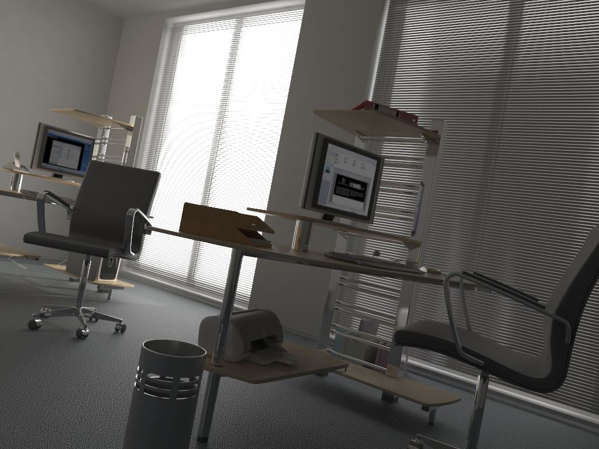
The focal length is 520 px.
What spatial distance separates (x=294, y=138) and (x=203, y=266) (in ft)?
5.15

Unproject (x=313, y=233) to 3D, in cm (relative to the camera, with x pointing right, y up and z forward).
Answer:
(11, -8, 429)

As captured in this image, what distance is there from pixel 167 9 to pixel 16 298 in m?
3.61

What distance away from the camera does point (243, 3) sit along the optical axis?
16.8 ft

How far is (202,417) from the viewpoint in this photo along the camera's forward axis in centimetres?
188

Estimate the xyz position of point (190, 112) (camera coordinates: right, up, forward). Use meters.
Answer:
(-1.19, 1.23, 5.68)

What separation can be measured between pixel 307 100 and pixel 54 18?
3.21 m

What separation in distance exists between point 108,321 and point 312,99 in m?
2.44

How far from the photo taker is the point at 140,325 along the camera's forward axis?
139 inches

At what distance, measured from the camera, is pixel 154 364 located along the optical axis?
1593 millimetres

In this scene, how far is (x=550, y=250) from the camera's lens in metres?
3.29

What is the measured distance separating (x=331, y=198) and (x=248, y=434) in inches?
46.0

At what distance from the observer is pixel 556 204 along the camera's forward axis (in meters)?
3.30

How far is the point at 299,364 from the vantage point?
213 cm

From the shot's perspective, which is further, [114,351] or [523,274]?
[523,274]

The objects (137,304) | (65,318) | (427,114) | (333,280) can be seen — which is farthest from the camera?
(137,304)

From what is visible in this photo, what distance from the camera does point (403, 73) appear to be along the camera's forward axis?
13.3 feet

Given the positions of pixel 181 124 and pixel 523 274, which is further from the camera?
pixel 181 124

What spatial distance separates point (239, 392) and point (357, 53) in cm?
293

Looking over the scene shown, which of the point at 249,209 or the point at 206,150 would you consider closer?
the point at 249,209

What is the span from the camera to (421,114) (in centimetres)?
394

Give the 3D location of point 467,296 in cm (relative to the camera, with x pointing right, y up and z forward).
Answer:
(115, -49, 356)

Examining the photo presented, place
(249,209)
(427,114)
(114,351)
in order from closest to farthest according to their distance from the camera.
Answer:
(249,209) < (114,351) < (427,114)
